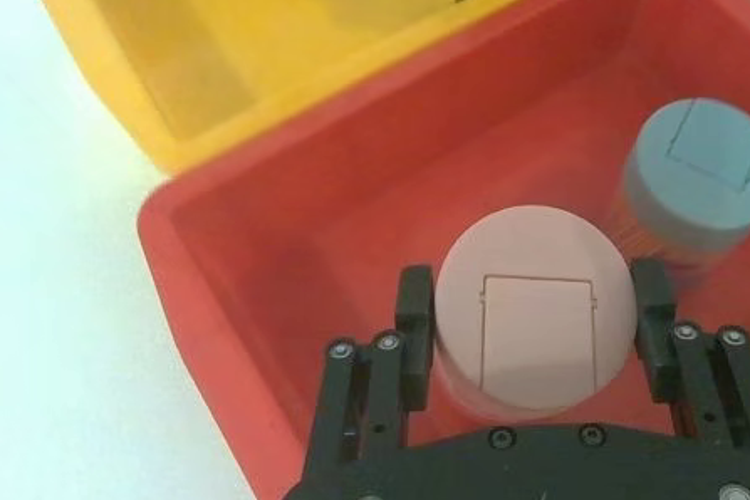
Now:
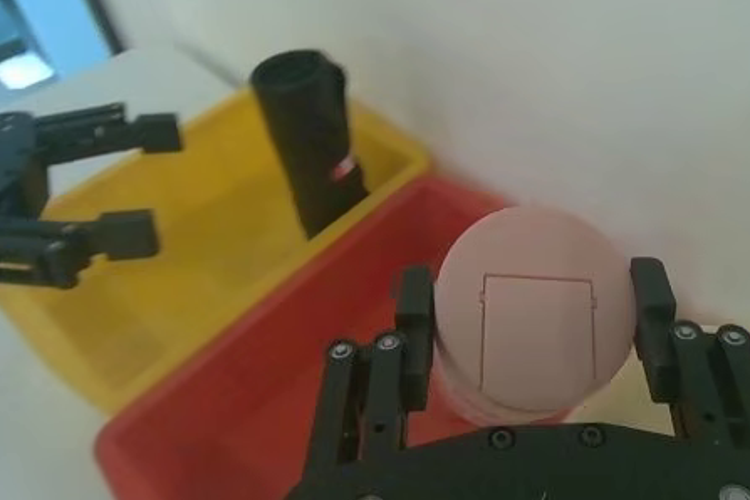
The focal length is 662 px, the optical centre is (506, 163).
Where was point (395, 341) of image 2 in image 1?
on the gripper
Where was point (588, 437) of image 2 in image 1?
on the gripper
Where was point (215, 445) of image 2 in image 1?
[300, 240]
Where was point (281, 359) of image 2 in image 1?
[406, 150]
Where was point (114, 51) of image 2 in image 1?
out of view
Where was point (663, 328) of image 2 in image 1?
on the gripper
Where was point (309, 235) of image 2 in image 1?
out of view
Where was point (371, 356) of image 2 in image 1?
on the gripper
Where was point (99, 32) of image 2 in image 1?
out of view
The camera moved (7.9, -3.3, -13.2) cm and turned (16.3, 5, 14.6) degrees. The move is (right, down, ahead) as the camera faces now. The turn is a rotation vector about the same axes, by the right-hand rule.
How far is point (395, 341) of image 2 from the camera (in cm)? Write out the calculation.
Same point in image 1: it moves with the camera, so can't triangulate
Depth ≈ 14.7 cm
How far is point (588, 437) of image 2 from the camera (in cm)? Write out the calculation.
Same point in image 1: it moves with the camera, so can't triangulate
Depth ≈ 11.4 cm
